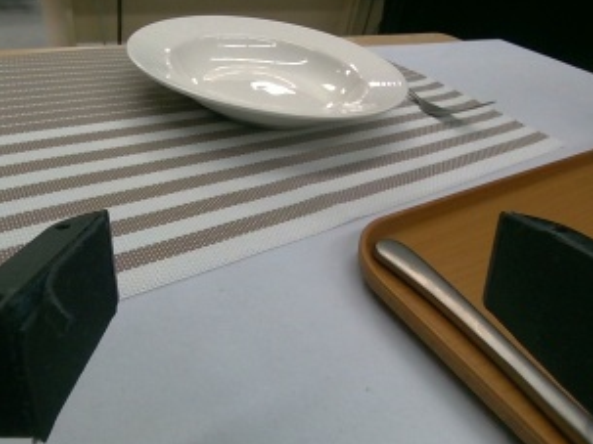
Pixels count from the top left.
[request] Roughly how much farther back than the spot at pixel (x=523, y=331) is the spot at pixel (x=231, y=88)?
[reply] It's 9.3 inches deeper.
[request] Tell me how far into the scene the spot at pixel (x=83, y=401) sits, measured from the camera.
[reply] Roughly 5.2 inches from the viewpoint.
[request] distance camera the spot at pixel (x=316, y=427)
[reply] 5.6 inches or so.
[request] Please tell me the depth of the spot at pixel (x=32, y=409) as seen from the camera.
[reply] Around 2.3 inches.
[request] Where along the depth axis is the spot at pixel (x=329, y=247), counting from the camera?
[reply] It's about 8.6 inches away.
[request] Tell me the distance from the viewpoint to the spot at pixel (x=550, y=71).
[reply] It's 23.5 inches away.
[request] Distance, the spot at pixel (x=83, y=401) to the spot at pixel (x=316, y=427)?
[reply] Approximately 3.1 inches.
